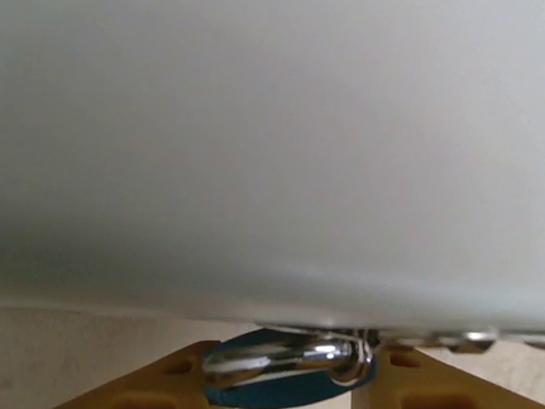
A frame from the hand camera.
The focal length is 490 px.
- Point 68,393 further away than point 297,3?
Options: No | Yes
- Yes
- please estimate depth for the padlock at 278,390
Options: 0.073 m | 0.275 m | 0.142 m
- 0.073 m
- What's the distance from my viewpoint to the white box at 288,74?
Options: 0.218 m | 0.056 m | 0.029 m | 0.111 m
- 0.056 m
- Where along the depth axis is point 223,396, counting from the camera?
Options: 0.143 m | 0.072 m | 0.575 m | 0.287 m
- 0.072 m
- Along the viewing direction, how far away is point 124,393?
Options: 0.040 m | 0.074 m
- 0.074 m
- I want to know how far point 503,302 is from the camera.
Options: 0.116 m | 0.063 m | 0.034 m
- 0.063 m
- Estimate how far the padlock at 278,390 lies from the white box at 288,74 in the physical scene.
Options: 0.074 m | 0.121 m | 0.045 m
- 0.045 m
